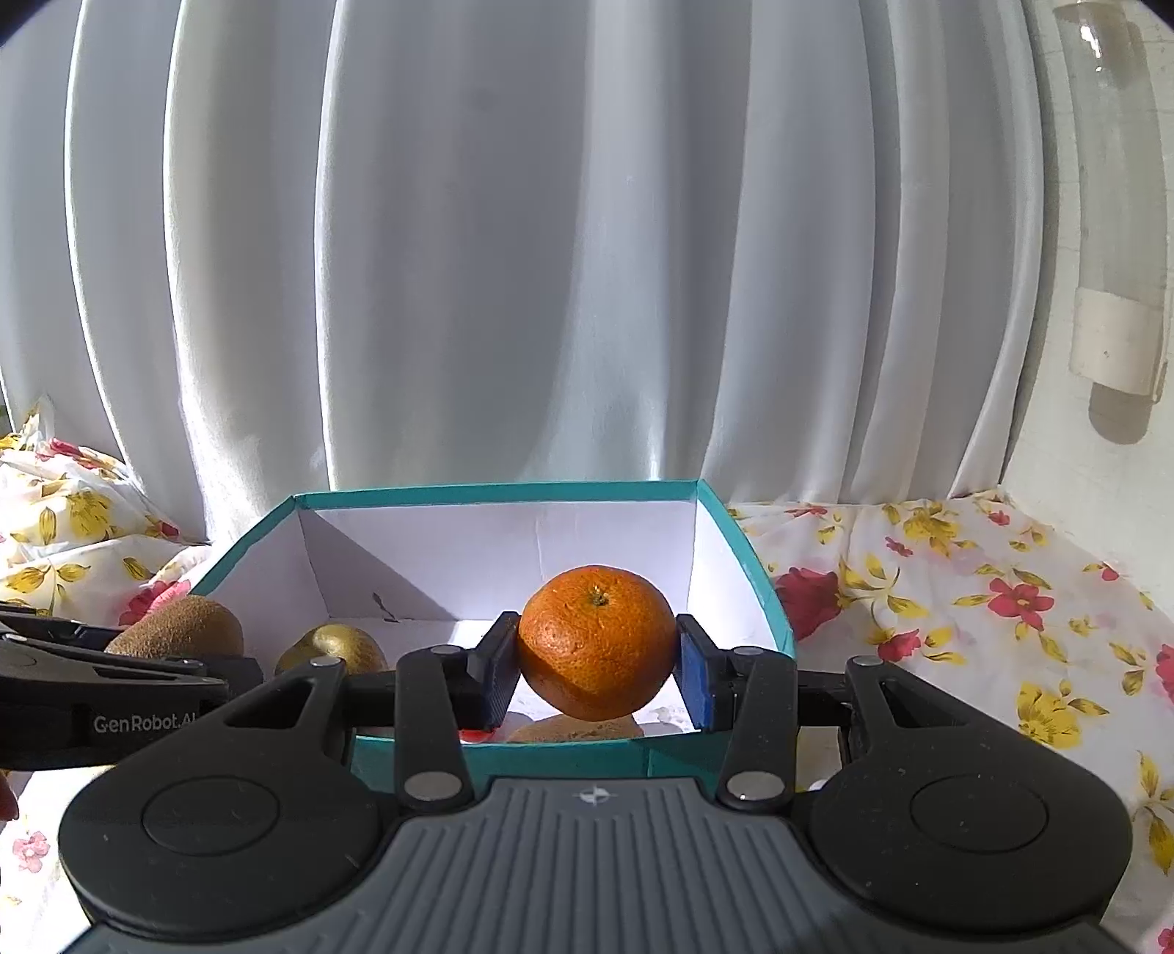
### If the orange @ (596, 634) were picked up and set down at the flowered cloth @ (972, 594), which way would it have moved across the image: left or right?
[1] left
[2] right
2

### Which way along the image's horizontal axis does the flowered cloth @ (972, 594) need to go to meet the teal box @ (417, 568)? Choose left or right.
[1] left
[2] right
1

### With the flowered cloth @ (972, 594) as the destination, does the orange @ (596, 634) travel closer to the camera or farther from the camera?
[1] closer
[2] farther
2

